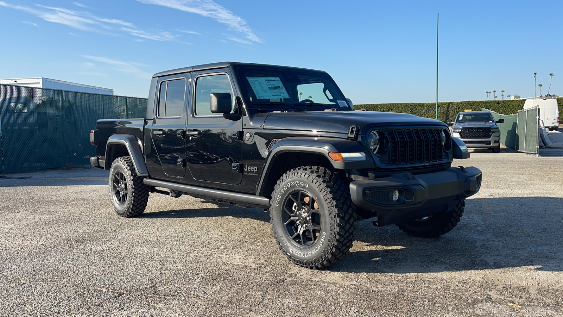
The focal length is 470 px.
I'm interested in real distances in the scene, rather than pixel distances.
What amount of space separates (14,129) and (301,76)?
971 cm

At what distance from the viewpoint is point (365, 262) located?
4.39 meters

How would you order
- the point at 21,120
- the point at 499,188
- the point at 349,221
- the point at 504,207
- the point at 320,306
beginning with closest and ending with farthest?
1. the point at 320,306
2. the point at 349,221
3. the point at 504,207
4. the point at 499,188
5. the point at 21,120

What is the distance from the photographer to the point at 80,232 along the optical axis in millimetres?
5703

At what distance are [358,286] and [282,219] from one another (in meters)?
0.98

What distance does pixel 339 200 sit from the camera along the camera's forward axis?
3932 mm

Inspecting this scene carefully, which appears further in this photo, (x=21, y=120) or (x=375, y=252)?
(x=21, y=120)

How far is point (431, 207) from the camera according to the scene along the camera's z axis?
4.32m

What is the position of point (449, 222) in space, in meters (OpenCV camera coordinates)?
(1.82, 0.69, 5.02)

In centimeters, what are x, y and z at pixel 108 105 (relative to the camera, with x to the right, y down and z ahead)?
(-572, -176, 1537)

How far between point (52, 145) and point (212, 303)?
11.6 metres

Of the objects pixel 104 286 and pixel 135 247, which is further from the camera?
pixel 135 247

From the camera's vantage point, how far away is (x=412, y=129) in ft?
14.5

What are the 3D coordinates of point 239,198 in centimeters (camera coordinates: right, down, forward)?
(-44, 41, 487)

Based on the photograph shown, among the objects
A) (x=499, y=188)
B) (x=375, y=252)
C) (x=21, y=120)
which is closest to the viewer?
(x=375, y=252)

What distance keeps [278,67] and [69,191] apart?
222 inches

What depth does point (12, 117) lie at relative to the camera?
12164mm

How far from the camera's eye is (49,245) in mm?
5094

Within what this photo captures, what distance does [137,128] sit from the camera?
6.52 metres

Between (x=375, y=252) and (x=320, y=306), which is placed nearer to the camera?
(x=320, y=306)

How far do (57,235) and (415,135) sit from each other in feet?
14.0

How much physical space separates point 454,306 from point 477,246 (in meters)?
1.76

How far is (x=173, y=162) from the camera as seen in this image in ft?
19.0
